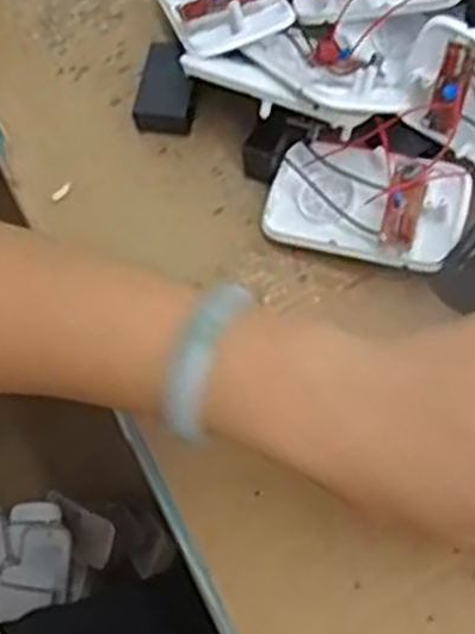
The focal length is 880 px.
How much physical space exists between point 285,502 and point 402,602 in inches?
2.49

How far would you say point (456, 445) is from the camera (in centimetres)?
30.0

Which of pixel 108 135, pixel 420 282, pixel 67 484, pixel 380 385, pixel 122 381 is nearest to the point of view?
pixel 380 385

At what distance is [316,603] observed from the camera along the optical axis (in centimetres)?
37.7

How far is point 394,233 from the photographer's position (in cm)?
39.7

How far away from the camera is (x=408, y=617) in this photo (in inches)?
14.48

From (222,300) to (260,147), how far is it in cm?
12.7

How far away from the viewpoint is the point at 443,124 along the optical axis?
40.9cm

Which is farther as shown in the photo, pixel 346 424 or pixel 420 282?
pixel 420 282

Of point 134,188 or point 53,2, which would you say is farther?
point 53,2

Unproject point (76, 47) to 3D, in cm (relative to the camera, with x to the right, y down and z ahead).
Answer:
(-9.0, -15.2, 49.2)

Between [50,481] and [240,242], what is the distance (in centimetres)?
82.7

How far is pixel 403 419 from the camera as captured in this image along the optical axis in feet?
0.991

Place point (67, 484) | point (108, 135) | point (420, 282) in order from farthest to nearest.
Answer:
point (67, 484)
point (108, 135)
point (420, 282)

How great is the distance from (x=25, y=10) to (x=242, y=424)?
1.019 ft

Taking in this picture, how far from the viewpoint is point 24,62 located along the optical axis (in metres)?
0.488

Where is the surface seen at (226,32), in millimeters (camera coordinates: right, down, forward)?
(-6, -142, 432)

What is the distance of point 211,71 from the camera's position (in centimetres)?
41.7

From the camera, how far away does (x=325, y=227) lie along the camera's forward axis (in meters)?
0.424

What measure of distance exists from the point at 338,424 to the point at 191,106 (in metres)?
0.223

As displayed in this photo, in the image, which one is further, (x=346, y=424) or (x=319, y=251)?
(x=319, y=251)

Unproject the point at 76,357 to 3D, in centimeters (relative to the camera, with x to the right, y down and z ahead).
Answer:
(-6.0, 1.5, 33.6)

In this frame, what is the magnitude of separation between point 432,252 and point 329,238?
1.93 inches
